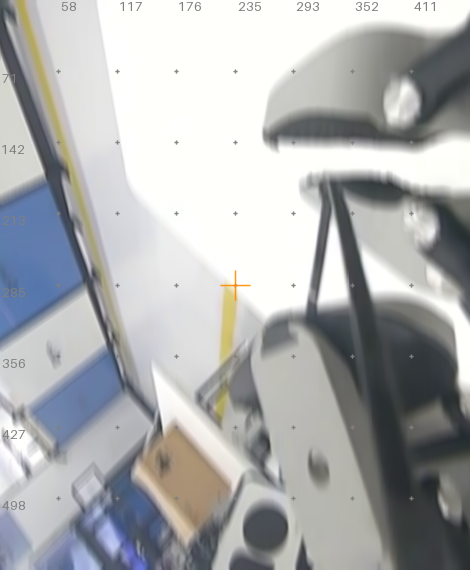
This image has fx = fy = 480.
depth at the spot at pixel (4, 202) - 2.95 meters
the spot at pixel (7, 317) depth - 3.70 meters
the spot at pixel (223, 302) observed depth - 2.36 meters
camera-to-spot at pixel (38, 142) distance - 2.78 meters
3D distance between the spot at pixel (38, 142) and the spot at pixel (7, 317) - 1.44 meters
